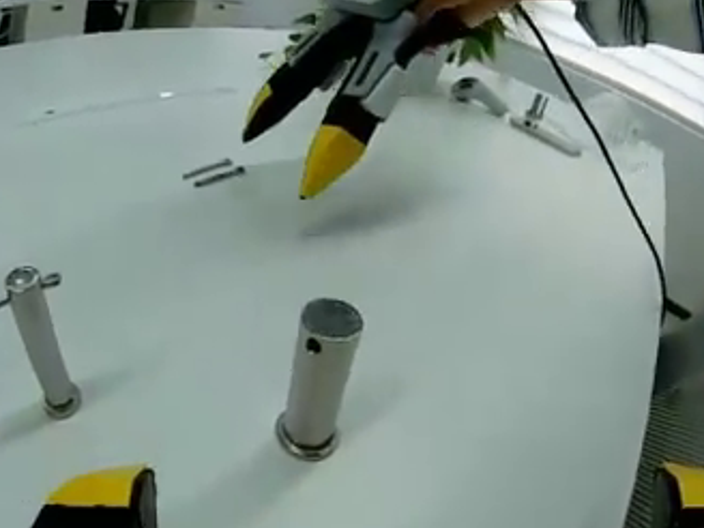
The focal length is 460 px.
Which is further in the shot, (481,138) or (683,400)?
(481,138)

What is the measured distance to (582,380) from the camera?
0.783 ft

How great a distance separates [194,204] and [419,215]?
0.586 ft

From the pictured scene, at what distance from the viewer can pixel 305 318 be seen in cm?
13.8

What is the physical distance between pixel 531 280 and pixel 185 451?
10.54 inches

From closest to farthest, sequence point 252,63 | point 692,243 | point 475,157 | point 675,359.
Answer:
point 675,359, point 475,157, point 252,63, point 692,243

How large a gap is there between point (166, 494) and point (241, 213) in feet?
0.68

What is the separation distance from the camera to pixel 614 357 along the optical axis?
0.27 meters

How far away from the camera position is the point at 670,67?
1.74 meters

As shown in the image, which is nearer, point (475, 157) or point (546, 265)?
point (546, 265)

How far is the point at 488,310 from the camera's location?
27.9 centimetres

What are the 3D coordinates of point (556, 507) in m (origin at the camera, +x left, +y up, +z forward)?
(-0.087, -0.107, 0.163)

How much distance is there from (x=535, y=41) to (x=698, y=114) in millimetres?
963

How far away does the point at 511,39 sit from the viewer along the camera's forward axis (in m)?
2.19

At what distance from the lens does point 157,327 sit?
204 mm

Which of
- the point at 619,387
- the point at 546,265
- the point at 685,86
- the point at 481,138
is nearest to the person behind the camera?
the point at 619,387

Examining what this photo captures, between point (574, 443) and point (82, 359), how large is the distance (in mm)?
238

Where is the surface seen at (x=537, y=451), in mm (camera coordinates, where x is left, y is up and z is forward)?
(-86, -89, 189)

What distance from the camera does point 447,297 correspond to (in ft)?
0.92

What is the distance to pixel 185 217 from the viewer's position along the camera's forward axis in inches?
11.36

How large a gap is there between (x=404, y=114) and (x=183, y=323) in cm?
53.1

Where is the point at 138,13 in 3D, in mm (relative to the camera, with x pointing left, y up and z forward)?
(1946, 2208, 3288)

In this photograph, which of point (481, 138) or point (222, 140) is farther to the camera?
point (481, 138)
